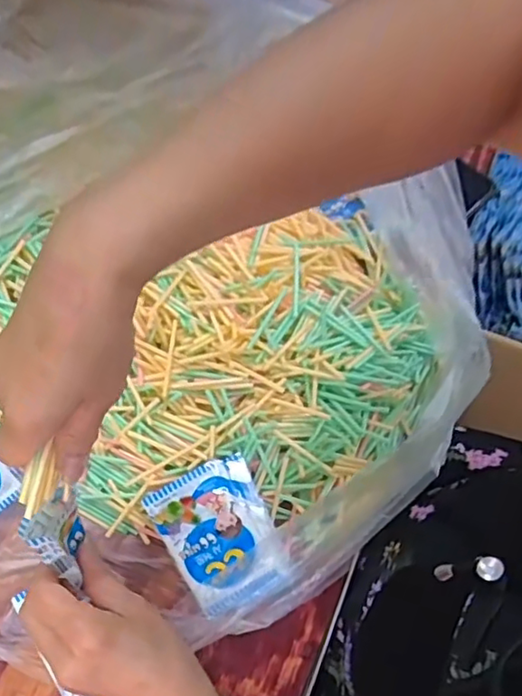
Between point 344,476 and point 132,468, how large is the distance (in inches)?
6.64

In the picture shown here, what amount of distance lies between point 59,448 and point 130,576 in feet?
0.615

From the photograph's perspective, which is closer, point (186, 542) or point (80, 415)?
point (80, 415)

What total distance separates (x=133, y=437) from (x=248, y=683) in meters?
0.212

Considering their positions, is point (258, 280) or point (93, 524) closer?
point (93, 524)

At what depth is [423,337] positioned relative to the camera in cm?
55.7

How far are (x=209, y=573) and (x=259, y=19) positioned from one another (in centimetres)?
39.4

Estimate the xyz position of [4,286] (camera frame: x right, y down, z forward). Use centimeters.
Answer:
(-21.6, -5.0, 50.0)

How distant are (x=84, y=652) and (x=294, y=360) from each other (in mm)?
282

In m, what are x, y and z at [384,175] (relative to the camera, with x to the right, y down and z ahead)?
(0.050, -0.070, 0.300)

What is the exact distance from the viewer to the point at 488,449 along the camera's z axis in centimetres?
57.0

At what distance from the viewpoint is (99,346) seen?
0.258 meters

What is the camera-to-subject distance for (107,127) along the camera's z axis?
50.4 centimetres

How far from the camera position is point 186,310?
49.6 cm

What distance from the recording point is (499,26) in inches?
10.10

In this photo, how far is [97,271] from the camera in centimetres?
24.6

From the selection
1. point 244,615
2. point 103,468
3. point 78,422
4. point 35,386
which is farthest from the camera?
point 103,468

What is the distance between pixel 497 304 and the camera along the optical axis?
935 mm

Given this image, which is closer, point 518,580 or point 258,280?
point 518,580

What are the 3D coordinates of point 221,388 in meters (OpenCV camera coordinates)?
(-0.032, 0.035, 0.481)

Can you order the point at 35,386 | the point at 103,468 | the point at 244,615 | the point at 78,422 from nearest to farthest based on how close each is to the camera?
the point at 35,386
the point at 78,422
the point at 244,615
the point at 103,468

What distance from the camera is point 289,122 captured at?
0.278 meters

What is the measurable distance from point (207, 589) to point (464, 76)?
1.135ft
